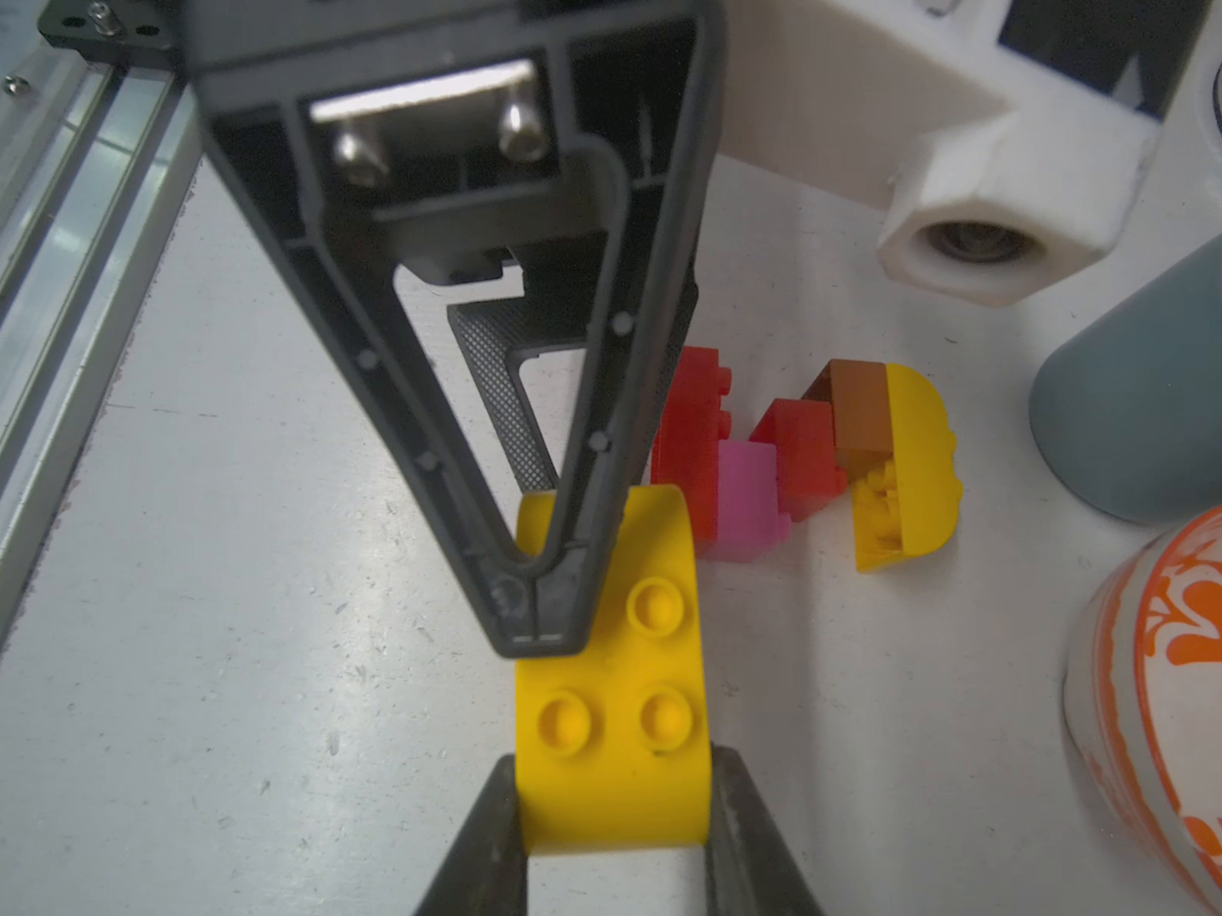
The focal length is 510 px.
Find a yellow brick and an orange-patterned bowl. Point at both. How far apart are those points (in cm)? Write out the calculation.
Yellow brick: at (610, 707), depth ≈ 8.6 cm
Orange-patterned bowl: at (1172, 684), depth ≈ 13.3 cm
Difference in the image plane ≈ 14.9 cm
Depth difference = 13.3 − 8.6 = 4.7 cm
Total distance = √(difference in the image plane² + depth difference²) = √(14.9² + 4.7²) = 15.6 cm
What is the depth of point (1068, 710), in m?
0.171
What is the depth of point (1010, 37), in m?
0.067
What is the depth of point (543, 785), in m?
0.082
